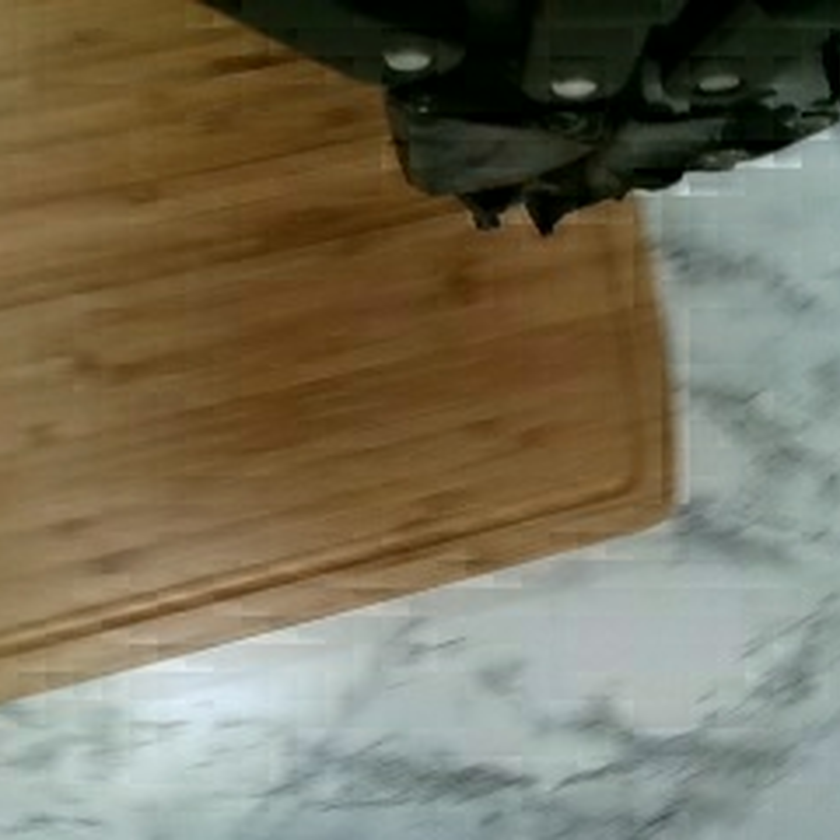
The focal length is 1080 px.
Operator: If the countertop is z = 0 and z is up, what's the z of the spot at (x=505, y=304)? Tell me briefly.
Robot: The spot at (x=505, y=304) is 0.6 inches above the countertop.
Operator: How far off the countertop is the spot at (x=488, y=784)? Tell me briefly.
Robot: Relative to the countertop, the height of the spot at (x=488, y=784) is 0.0 inches.
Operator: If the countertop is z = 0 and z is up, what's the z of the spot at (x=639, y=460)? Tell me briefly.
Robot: The spot at (x=639, y=460) is 0.8 inches above the countertop.
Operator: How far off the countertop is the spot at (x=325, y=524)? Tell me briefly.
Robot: Measured up from the countertop, the spot at (x=325, y=524) is at 0.6 inches.
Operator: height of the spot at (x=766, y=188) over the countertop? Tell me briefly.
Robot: Relative to the countertop, the height of the spot at (x=766, y=188) is 0.0 inches.
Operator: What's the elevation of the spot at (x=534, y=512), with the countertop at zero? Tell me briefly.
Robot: Measured up from the countertop, the spot at (x=534, y=512) is at 0.7 inches.
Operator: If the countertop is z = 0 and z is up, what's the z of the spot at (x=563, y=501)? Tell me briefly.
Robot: The spot at (x=563, y=501) is 0.7 inches above the countertop.
